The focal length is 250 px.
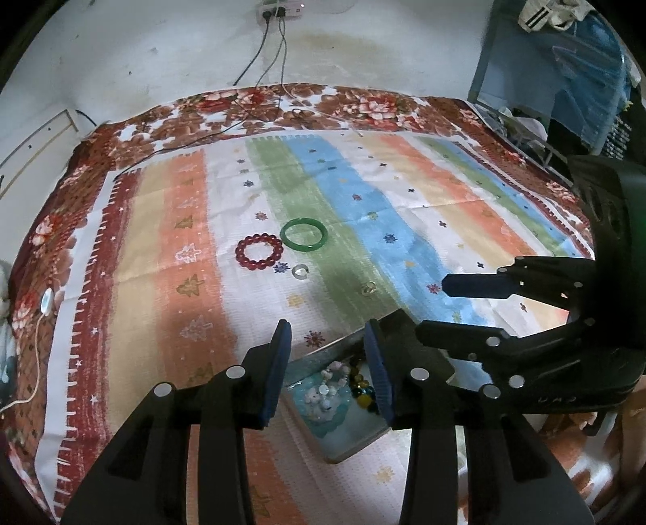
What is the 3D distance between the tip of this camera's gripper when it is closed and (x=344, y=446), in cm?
16.2

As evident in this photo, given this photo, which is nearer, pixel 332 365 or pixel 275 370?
pixel 275 370

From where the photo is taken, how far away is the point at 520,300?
33.8 cm

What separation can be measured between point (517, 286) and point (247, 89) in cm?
110.4

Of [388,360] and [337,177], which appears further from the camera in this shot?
[337,177]

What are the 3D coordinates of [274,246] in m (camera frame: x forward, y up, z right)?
(0.368, 0.031, -0.079)

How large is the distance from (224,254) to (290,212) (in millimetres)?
143

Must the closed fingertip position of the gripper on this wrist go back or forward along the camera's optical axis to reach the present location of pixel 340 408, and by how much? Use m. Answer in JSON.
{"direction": "forward", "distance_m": 0.097}

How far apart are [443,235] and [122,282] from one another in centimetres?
56.4

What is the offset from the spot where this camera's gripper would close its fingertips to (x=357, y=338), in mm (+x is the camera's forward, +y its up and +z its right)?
(103, -34, 30)

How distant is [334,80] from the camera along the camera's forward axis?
35.38 inches

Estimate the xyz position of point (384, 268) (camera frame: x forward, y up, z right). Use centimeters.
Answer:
(36.4, -0.2, 8.6)

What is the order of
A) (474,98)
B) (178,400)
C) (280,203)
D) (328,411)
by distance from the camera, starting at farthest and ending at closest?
(474,98)
(280,203)
(328,411)
(178,400)

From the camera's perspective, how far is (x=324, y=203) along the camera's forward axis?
45.2cm

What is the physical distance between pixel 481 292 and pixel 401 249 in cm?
24.5

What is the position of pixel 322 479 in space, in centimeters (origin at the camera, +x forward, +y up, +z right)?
(17.3, -20.4, -0.5)

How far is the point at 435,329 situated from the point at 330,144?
64.0cm

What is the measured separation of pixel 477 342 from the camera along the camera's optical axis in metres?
0.104

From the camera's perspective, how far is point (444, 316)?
12.28 inches

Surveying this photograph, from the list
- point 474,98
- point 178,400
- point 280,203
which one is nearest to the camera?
point 178,400

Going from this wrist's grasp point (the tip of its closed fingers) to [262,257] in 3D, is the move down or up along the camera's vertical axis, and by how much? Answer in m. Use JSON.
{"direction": "up", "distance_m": 0.049}

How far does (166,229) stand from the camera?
363 millimetres

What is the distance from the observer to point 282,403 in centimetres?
22.1

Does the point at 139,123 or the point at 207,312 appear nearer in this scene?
the point at 207,312

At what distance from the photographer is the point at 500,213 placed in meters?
0.540

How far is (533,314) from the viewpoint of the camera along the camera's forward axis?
324 millimetres

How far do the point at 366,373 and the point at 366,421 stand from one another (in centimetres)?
5.4
